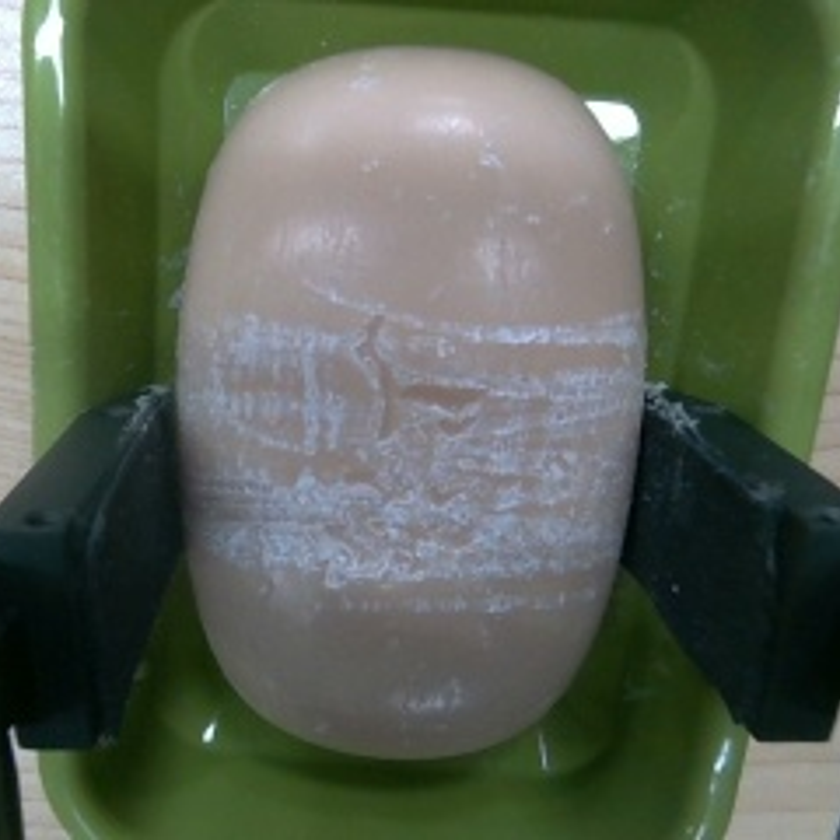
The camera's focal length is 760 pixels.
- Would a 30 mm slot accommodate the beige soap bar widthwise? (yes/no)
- no
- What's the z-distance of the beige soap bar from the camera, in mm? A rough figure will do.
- 72 mm
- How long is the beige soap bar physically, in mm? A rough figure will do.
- 74 mm
